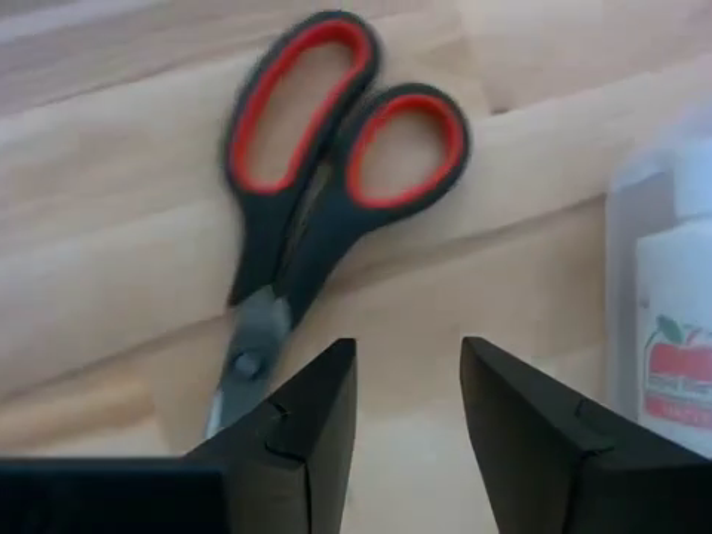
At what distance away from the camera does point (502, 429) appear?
81mm

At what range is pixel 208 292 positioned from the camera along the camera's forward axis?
16.1 centimetres

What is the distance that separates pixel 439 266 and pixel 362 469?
0.242ft

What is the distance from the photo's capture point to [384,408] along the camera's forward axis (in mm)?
162

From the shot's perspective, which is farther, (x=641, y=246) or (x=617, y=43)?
(x=617, y=43)

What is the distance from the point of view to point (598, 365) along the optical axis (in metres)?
0.169

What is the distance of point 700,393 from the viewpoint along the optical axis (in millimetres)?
132

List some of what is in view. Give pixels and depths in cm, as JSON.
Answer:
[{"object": "red label", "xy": [687, 377], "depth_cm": 13.6}, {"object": "red-and-black-handled scissors", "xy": [313, 208], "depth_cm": 15.8}]

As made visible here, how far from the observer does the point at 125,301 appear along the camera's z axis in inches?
6.25

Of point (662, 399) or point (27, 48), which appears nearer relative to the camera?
point (662, 399)

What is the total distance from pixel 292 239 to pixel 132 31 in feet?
0.296

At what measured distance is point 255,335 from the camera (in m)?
0.153

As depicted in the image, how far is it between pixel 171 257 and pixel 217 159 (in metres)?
0.036

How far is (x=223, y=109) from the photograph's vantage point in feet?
0.543

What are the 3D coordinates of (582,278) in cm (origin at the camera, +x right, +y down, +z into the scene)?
(8.2, 0.4, 17.1)

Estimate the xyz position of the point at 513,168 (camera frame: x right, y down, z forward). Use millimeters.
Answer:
(57, -36, 172)

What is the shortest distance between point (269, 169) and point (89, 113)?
0.062 metres
